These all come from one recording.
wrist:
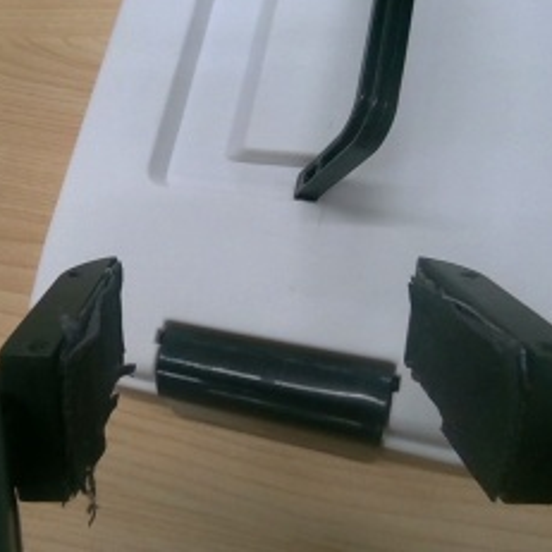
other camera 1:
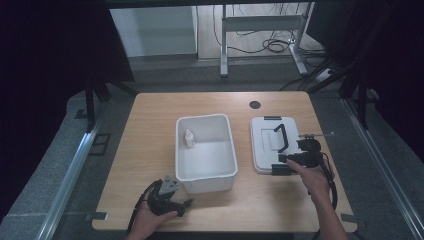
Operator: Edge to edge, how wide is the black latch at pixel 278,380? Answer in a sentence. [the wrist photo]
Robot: I'd put it at 22 millimetres.
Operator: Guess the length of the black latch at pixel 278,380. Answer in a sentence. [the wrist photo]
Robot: It measures roughly 68 millimetres.
